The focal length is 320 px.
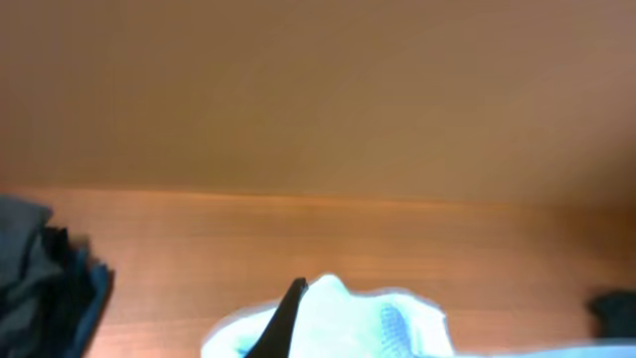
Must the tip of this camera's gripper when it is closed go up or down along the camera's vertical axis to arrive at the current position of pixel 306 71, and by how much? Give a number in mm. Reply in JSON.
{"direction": "up", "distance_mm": 190}

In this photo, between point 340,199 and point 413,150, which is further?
point 340,199

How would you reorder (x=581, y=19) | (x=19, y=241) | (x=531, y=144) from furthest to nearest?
(x=531, y=144) → (x=581, y=19) → (x=19, y=241)

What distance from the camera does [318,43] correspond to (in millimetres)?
438

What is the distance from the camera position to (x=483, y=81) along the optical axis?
1.605ft

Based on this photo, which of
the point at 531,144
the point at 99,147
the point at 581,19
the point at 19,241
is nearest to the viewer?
the point at 19,241

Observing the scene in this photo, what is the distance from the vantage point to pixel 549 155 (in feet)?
1.99

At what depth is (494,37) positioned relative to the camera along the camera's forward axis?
442 mm

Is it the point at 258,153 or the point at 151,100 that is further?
the point at 258,153

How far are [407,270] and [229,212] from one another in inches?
13.12

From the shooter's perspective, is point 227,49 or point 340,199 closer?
point 227,49

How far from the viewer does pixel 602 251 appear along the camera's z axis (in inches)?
24.78

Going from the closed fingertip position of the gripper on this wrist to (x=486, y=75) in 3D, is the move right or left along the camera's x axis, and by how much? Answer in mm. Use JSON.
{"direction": "right", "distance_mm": 254}

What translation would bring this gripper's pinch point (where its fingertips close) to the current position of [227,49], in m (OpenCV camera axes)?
(-0.124, -0.211, 0.342)

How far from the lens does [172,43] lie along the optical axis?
1.402 feet

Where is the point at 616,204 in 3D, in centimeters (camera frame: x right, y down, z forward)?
(67.6, 5.6, 72.4)

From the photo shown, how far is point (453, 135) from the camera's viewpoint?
1.844 ft

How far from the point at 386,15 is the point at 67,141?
0.54 meters

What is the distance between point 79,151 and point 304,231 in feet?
1.35

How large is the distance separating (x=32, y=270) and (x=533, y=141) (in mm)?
782

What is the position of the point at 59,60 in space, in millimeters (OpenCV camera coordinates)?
(-355, -163, 436)

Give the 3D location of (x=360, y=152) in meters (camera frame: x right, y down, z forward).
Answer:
(0.074, -0.048, 0.579)

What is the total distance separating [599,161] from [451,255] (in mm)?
359

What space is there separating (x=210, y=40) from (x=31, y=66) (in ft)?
0.83

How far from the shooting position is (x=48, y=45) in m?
0.42

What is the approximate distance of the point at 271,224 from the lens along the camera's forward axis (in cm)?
58.5

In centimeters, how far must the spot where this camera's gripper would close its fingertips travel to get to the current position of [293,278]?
43.6
